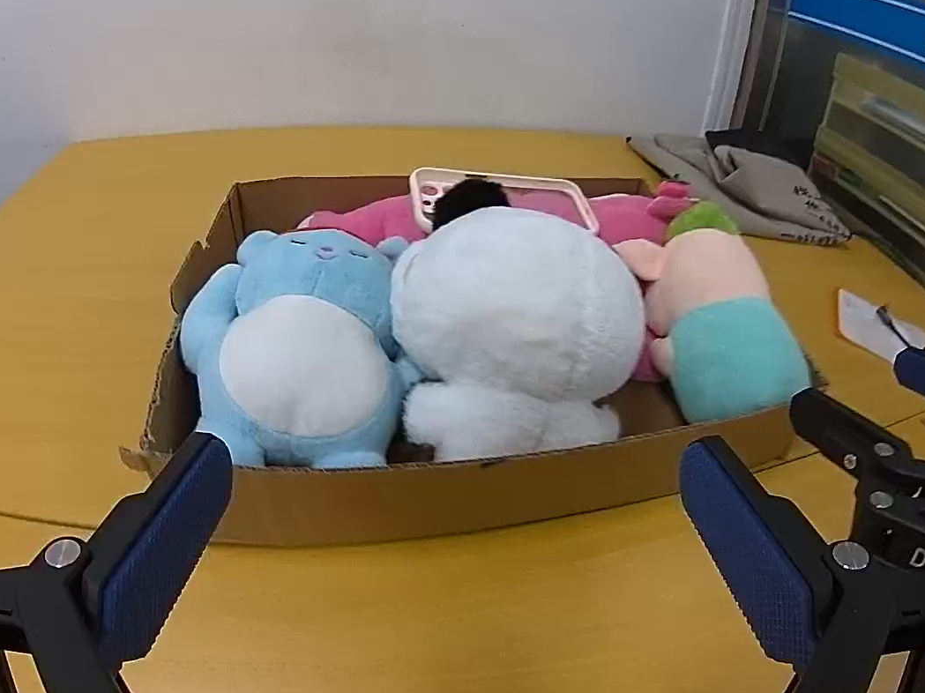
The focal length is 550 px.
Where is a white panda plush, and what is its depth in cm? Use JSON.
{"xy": [519, 322], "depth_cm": 27.5}
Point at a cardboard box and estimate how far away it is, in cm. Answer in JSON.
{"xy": [402, 501], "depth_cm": 25.3}
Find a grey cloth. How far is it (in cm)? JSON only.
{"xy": [770, 198], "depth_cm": 67.8}
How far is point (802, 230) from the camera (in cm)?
64.9
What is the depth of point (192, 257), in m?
0.347
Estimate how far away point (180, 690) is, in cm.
18.4
